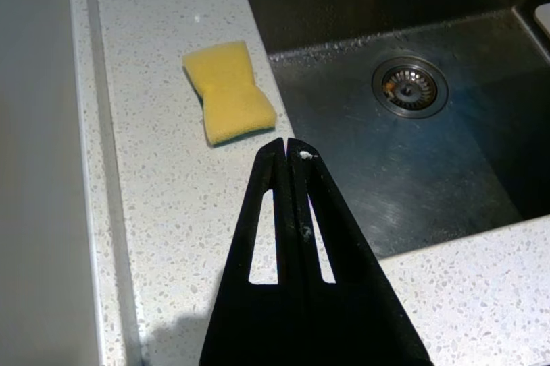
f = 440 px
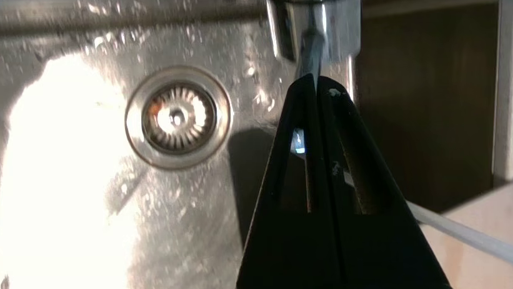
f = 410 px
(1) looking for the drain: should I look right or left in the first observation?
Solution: Right.
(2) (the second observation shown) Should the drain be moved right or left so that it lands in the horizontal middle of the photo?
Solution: Right.
